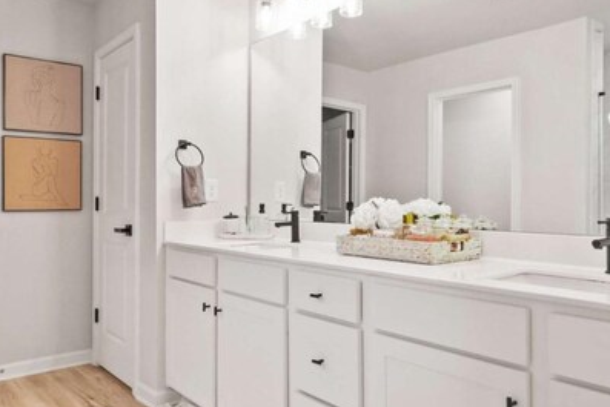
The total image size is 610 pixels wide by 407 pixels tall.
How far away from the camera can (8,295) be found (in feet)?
10.1

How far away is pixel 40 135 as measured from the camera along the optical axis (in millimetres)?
3201

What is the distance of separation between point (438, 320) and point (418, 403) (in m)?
0.25

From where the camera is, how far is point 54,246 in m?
3.26

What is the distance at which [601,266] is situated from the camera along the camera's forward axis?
1.68 metres

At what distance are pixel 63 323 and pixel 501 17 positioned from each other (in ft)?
10.0

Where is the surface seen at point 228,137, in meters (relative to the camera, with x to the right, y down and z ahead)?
(-0.45, -0.38, 2.98)

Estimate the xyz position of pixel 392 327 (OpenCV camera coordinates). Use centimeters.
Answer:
(26, 37, 154)

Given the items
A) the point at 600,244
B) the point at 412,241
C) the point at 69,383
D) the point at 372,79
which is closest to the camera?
the point at 600,244

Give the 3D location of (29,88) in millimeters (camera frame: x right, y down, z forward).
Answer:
(-1728, -722, 3150)

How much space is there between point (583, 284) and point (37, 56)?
10.6 ft

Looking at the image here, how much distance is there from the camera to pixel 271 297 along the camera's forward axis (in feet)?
6.47

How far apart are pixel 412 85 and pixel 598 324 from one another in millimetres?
1334

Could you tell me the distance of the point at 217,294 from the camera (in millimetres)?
2283

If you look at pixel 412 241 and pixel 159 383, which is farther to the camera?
pixel 159 383

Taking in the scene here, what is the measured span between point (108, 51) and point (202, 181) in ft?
3.87

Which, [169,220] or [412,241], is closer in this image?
[412,241]

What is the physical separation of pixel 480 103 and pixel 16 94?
8.86 ft

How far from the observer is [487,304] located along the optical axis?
4.32 feet

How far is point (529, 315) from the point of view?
1247 millimetres

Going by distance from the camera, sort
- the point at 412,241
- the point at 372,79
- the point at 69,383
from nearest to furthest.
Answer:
the point at 412,241
the point at 372,79
the point at 69,383

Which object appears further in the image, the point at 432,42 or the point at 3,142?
the point at 3,142

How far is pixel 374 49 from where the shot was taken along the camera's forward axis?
237cm
